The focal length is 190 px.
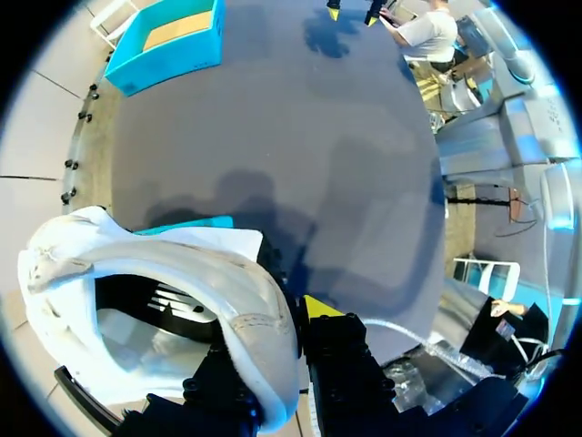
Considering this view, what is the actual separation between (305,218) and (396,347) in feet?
1.922

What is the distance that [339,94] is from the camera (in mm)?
405

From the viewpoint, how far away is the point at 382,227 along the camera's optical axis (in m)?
0.451

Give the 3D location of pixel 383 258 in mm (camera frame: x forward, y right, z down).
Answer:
(459, 247, 93)

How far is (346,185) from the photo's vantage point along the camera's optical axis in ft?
1.401

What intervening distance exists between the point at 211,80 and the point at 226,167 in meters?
0.250

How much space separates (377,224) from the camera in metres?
0.448

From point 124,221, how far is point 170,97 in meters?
0.338

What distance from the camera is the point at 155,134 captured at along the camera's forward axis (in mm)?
350

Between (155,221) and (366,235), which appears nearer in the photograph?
(155,221)

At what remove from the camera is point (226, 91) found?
367 mm

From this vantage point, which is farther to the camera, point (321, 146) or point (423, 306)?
point (423, 306)

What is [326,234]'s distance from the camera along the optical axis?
430 mm

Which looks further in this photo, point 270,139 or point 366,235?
point 366,235

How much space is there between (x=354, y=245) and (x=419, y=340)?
560 millimetres

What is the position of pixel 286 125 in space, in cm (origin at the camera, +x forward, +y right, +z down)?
(39.6, -0.6, -22.1)

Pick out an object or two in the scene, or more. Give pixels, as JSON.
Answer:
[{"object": "white low-top shoe", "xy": [183, 274]}]

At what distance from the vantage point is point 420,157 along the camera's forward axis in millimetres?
454
